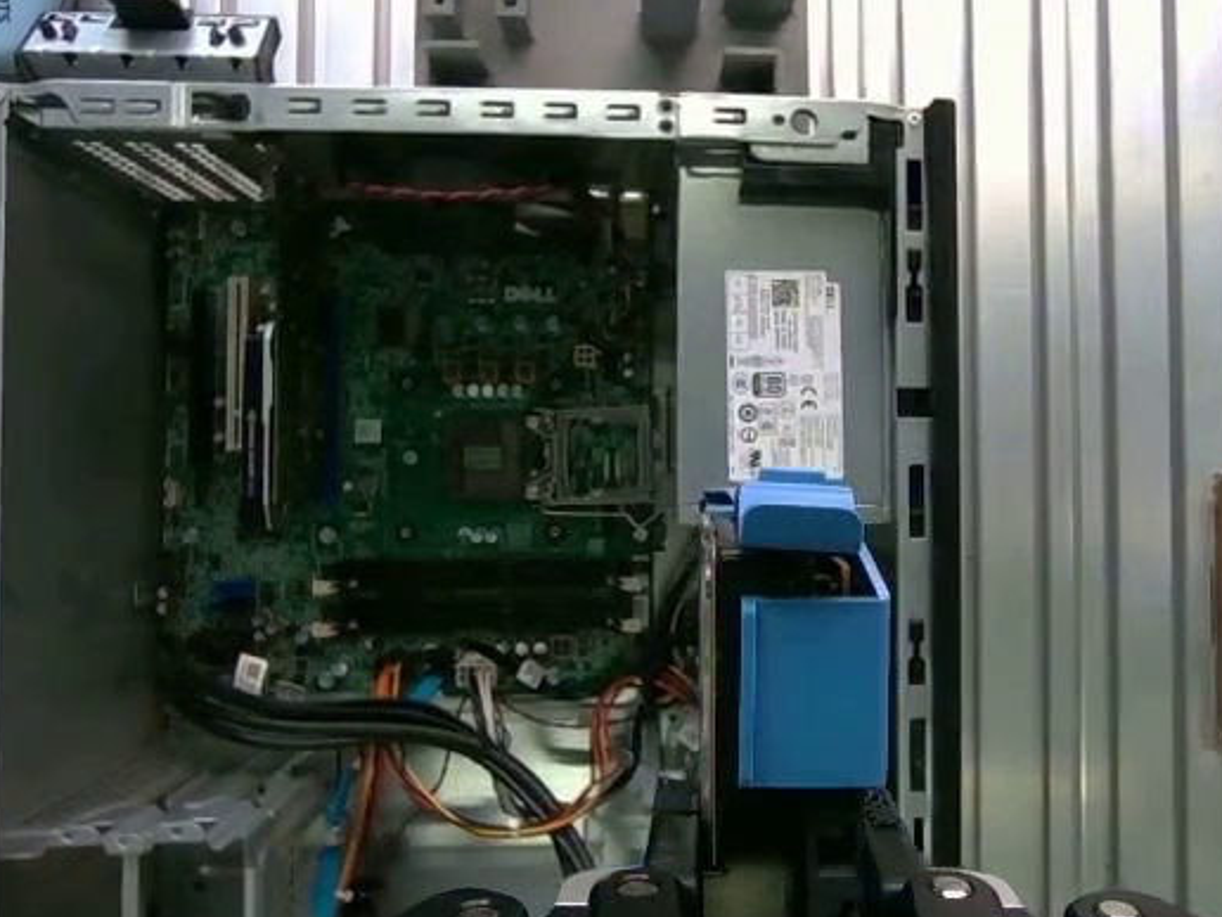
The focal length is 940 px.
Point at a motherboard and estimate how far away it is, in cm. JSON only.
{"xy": [410, 418], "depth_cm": 47.2}
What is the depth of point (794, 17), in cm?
50.8
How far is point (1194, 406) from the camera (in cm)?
52.4
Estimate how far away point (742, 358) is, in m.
0.34
